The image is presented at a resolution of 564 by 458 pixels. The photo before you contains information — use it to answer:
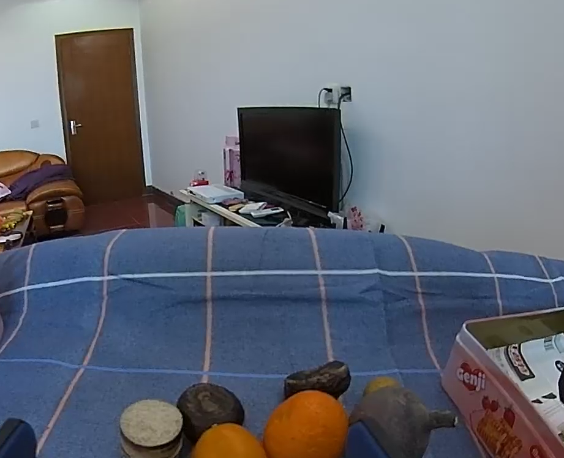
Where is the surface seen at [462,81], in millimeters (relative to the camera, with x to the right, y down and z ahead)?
(652, -543, 1144)

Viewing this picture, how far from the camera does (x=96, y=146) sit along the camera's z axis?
12.387ft

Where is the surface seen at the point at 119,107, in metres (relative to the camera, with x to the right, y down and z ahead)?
(-1.729, -1.466, 3.847)

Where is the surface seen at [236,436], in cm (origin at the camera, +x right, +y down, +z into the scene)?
(-1.8, 9.4, 15.2)

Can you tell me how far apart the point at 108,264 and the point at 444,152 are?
4.158 ft

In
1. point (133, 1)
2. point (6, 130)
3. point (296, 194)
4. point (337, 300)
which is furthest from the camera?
point (133, 1)

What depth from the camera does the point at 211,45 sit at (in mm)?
2523

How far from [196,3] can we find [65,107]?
6.390 feet

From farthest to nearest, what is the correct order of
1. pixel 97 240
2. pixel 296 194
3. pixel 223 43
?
1. pixel 223 43
2. pixel 296 194
3. pixel 97 240

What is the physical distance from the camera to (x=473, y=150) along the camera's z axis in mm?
1166

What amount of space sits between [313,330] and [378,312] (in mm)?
57

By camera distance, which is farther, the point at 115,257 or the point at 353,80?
the point at 353,80

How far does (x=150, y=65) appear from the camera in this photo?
3.657 metres

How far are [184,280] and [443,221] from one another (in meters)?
1.228

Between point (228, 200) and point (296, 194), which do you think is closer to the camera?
point (296, 194)

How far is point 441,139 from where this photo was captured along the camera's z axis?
1.271 m

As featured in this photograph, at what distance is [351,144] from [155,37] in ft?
9.263

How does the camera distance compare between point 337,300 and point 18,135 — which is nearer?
point 337,300

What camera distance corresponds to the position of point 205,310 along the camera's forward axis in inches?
11.09

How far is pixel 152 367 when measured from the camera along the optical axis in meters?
0.234

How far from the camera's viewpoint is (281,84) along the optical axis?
1.985 metres

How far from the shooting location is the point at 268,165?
1.945m

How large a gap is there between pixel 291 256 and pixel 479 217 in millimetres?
1109
